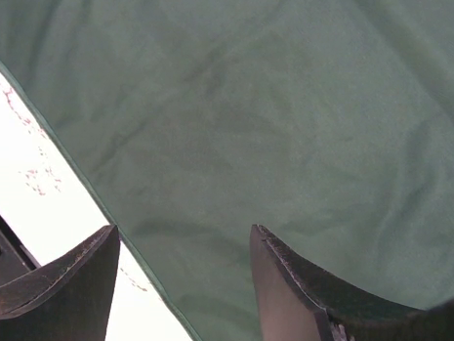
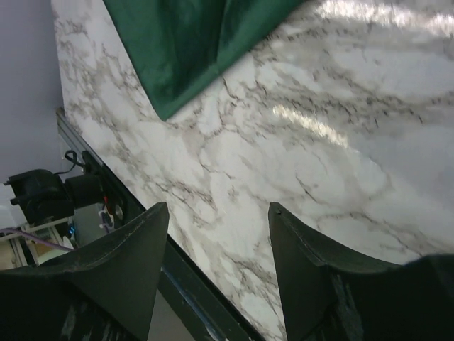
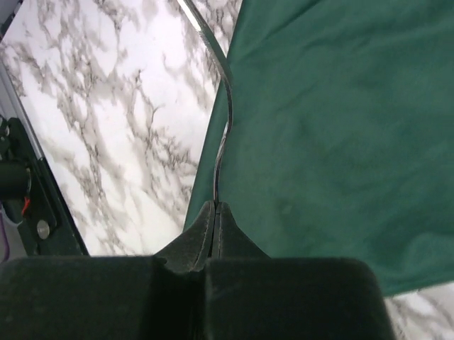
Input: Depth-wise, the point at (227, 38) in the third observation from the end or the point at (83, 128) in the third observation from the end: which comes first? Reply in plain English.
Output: The point at (227, 38) in the third observation from the end, by the look of it.
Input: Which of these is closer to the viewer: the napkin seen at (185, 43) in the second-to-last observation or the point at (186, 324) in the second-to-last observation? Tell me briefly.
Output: Closer: the napkin seen at (185, 43) in the second-to-last observation
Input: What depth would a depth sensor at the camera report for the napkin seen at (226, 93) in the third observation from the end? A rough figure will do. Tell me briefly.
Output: I'd estimate 0.27 m.
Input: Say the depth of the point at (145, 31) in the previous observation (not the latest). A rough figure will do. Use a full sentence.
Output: The point at (145, 31) in the previous observation (not the latest) sits about 0.31 m away.
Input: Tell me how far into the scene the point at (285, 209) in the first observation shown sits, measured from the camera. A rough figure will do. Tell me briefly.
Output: 0.27 m or so.
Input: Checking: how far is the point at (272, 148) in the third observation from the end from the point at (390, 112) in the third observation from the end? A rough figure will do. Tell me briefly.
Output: The distance is about 0.08 m.
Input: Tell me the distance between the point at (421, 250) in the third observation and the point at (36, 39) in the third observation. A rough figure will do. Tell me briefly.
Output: Around 0.55 m.
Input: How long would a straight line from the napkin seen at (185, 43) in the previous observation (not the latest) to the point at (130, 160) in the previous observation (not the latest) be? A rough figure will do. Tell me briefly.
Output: The distance is about 0.24 m.
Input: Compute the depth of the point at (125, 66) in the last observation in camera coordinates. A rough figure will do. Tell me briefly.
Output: About 0.34 m from the camera.
